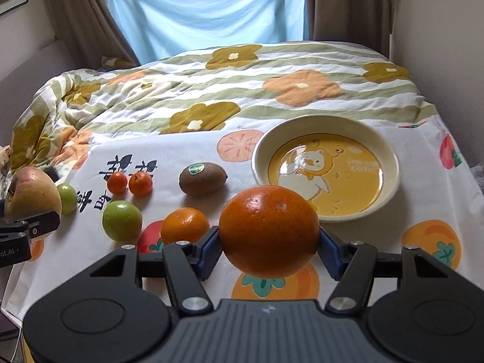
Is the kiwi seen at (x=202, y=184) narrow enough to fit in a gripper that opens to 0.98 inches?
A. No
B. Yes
A

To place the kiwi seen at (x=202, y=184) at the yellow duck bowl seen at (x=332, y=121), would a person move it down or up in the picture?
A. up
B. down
A

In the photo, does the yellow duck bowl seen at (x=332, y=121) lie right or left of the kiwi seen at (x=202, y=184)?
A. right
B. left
A

